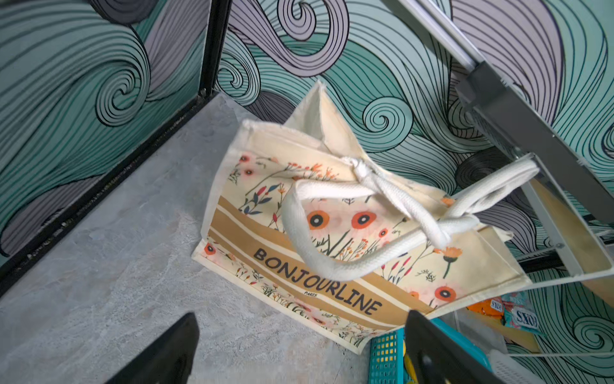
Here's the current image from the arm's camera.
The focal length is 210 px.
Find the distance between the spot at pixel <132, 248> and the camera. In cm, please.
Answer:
Relative to the camera, the spot at pixel <132, 248> sits at a depth of 33.2 centimeters.
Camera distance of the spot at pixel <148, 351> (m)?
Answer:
The estimated depth of the spot at pixel <148, 351> from the camera is 0.070 meters.
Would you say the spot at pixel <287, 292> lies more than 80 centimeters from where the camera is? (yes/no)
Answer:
No.
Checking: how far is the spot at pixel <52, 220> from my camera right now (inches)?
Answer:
Seen from the camera, the spot at pixel <52, 220> lies at a depth of 13.2 inches.
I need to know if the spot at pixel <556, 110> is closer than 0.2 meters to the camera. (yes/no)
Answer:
No.
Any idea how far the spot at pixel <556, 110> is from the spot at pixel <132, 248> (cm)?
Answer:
The Euclidean distance from the spot at pixel <556, 110> to the spot at pixel <132, 248> measures 85.1 centimeters.
